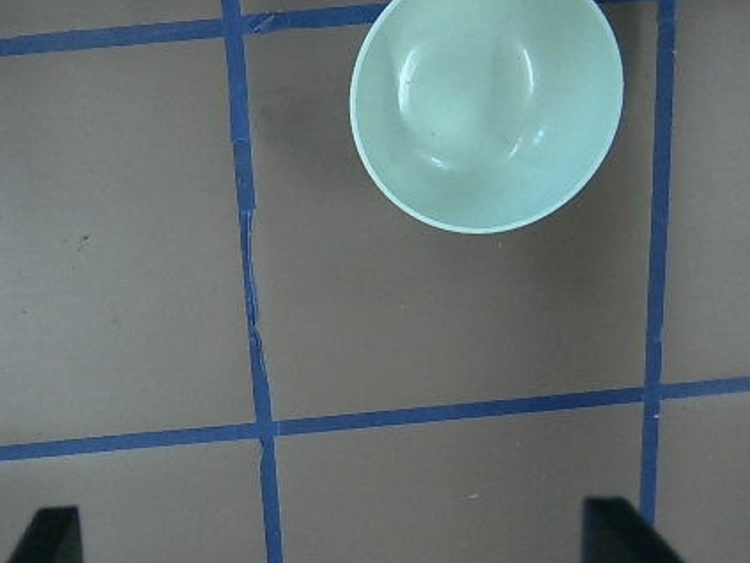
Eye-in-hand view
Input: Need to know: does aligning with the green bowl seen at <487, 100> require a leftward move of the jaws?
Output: No
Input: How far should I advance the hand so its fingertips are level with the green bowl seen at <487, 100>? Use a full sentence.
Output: Depth-wise, along the approach, the green bowl seen at <487, 100> lies in front of the fingers by 0.308 m.
